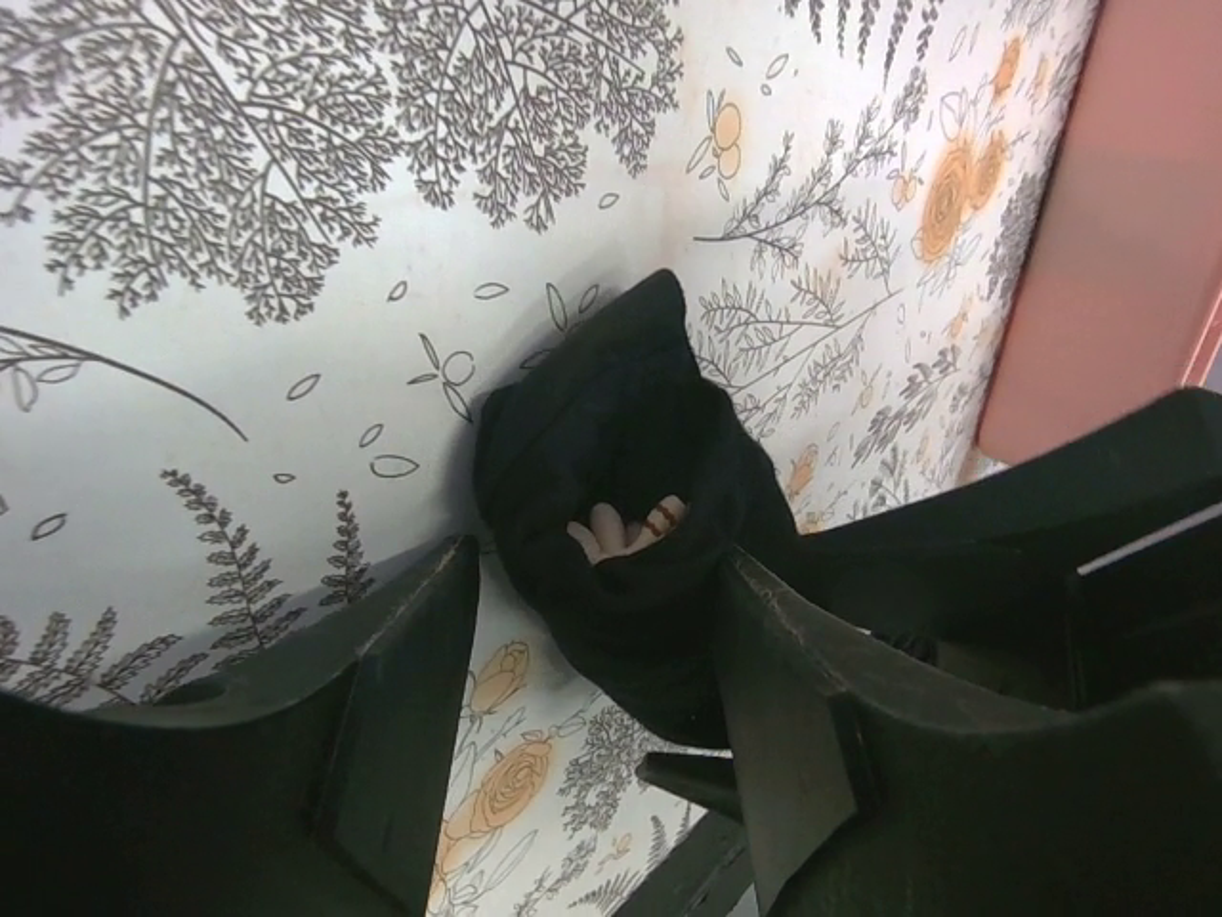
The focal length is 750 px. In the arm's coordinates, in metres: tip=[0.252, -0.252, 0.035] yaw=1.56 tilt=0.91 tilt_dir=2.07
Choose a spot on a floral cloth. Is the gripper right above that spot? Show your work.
Floral cloth: pixel (302, 224)
Going straight down, the gripper lands at: (589, 556)
Gap right in the picture ~ -0.039 m
Gap up in the picture ~ 0.067 m
Picture right, in the arm's axes = (cos(yaw), sin(yaw)) = (cos(1.56), sin(1.56)) = (0.011, 1.000)
Picture up, in the arm's axes = (-sin(yaw), cos(yaw)) = (-1.000, 0.011)
Move = gap right * picture right + gap up * picture up = -0.039 * (0.011, 1.000) + 0.067 * (-1.000, 0.011) = (-0.067, -0.038) m
Target = tip + move = (0.252, -0.252) + (-0.067, -0.038) = (0.185, -0.290) m
Length of the move = sqrt((-0.067)**2 + (-0.038)**2) = 0.077 m
Lined up (within 0.02 m)? 0.077 >= 0.02, so no
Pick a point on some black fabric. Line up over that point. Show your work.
Black fabric: pixel (617, 421)
Going straight down, the gripper lands at: (589, 556)
Gap right in the picture ~ 0.012 m
Gap up in the picture ~ 0.024 m
Picture right, in the arm's axes = (cos(yaw), sin(yaw)) = (cos(1.56), sin(1.56)) = (0.011, 1.000)
Picture up, in the arm's axes = (-sin(yaw), cos(yaw)) = (-1.000, 0.011)
Move = gap right * picture right + gap up * picture up = 0.012 * (0.011, 1.000) + 0.024 * (-1.000, 0.011) = (-0.024, 0.012) m
Target = tip + move = (0.252, -0.252) + (-0.024, 0.012) = (0.228, -0.240) m
Length of the move = sqrt((-0.024)**2 + 0.012**2) = 0.027 m
Lined up to begin with (within 0.02 m)? 0.027 >= 0.02, so no
